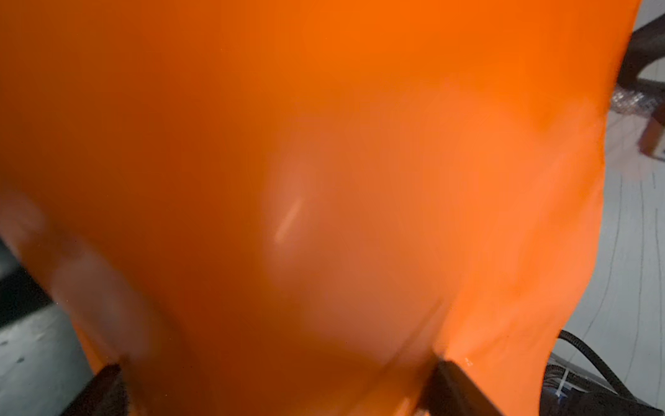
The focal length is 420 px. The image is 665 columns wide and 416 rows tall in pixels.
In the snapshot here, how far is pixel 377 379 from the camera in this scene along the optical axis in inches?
3.57

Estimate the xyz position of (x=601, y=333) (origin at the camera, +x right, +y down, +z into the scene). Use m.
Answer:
(0.446, 0.192, 0.802)

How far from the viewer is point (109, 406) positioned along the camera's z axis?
0.273 ft

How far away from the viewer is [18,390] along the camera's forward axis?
0.323 feet

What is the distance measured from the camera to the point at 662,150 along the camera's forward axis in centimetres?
12.4

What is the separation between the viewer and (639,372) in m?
0.799

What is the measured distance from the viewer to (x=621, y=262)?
2.365ft

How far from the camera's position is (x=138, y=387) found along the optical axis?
0.080 metres

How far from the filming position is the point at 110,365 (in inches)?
3.56

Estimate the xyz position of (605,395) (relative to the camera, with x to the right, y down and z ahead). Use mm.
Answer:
(251, 161, 452)
